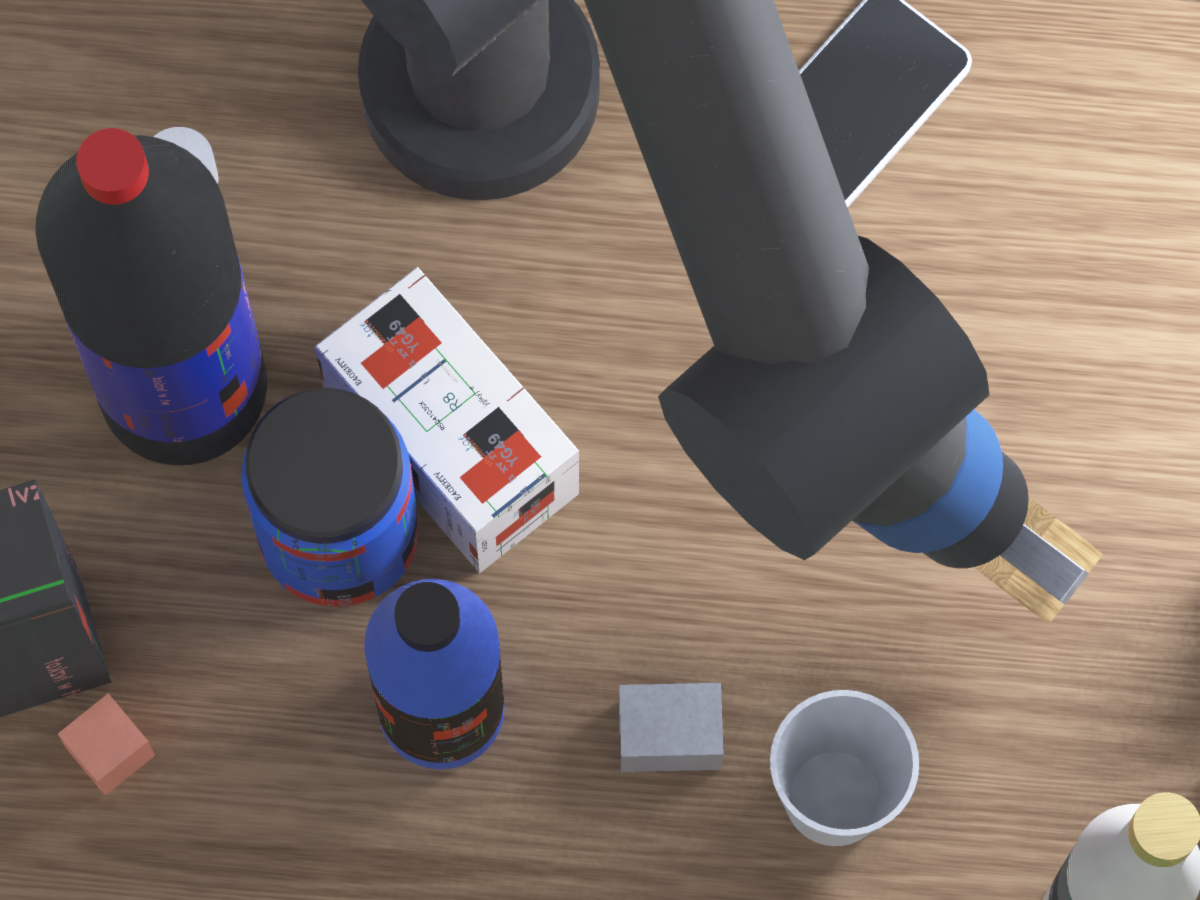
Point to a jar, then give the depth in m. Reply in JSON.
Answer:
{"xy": [331, 497], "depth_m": 1.811}

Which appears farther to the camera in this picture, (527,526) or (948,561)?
(527,526)

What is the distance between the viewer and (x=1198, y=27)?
2020 millimetres

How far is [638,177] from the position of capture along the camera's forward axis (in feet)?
6.538

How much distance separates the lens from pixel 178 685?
190.8 centimetres

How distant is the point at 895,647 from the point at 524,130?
1.085ft

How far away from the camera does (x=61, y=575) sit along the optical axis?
1.761 meters

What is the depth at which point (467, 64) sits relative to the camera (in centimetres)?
188.0

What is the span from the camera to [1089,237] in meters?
1.983

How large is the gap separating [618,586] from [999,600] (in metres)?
0.195

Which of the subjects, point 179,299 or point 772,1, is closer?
point 772,1

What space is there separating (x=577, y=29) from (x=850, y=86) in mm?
149

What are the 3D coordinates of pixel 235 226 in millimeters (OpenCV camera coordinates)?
(-192, -118, 1984)

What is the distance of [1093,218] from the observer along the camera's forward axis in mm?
1987

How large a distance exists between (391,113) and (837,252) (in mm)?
455

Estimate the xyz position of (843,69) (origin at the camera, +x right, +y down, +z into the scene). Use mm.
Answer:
(129, -202, 2003)

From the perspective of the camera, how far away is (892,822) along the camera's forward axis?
6.195ft

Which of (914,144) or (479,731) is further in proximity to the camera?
(914,144)
